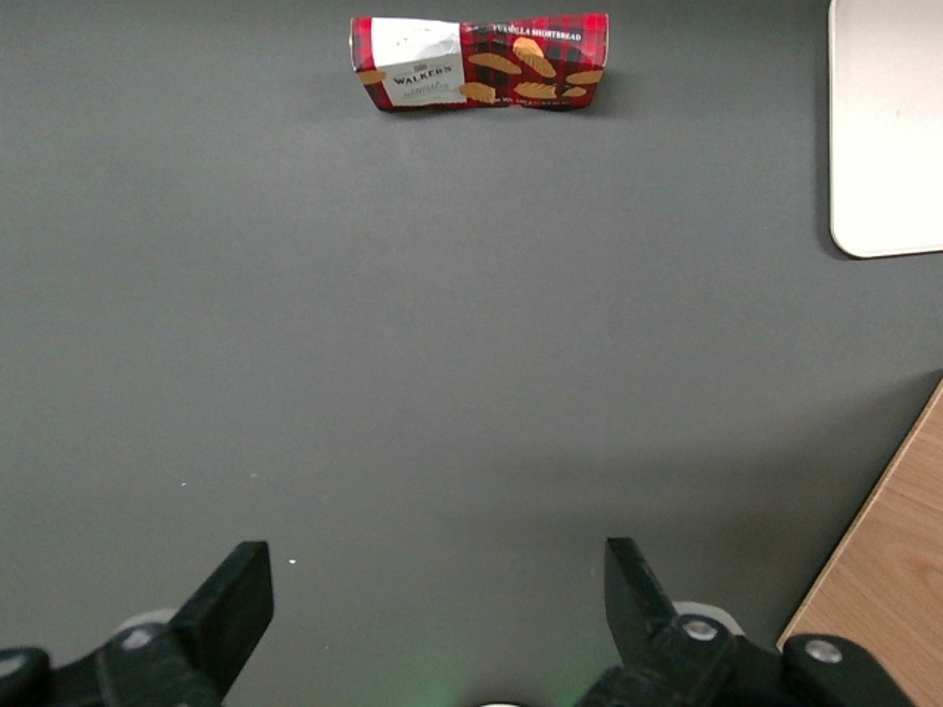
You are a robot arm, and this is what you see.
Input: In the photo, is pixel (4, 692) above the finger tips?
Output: no
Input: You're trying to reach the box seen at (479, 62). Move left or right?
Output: right
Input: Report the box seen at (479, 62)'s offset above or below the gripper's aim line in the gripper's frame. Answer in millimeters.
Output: up: 242
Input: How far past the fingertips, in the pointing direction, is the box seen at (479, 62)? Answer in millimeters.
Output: 345
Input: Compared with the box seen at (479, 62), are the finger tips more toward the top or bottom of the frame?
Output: bottom
